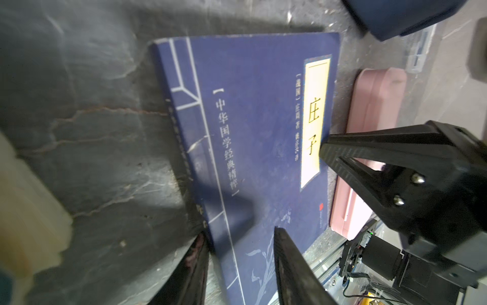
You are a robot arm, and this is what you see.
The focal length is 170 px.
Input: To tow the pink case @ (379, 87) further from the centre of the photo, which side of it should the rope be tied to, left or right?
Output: Right
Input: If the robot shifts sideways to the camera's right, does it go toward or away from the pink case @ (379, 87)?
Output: Toward
